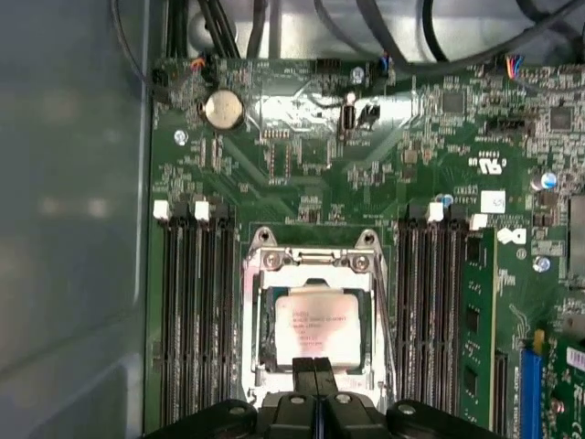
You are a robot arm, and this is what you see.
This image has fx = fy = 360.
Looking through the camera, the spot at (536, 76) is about 8 in away.
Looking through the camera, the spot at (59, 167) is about 5 in away.
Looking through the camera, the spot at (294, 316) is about 7 in away.
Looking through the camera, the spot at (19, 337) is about 4 in away.
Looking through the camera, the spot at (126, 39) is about 7 in away.
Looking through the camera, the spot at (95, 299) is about 6 in away.
